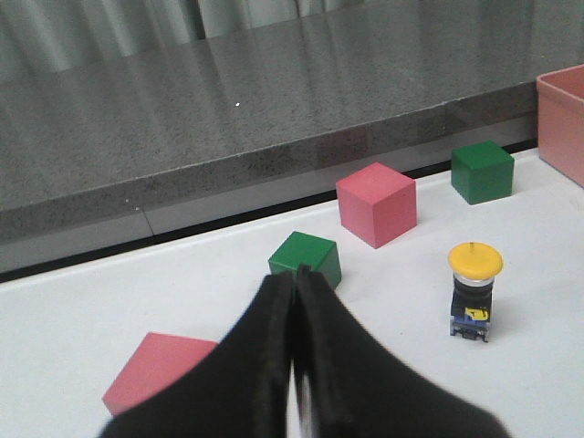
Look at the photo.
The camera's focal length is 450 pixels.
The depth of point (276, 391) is 2.9 in.
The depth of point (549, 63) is 21.9 in.
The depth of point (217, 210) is 22.0 in.
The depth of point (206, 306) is 18.0 in.
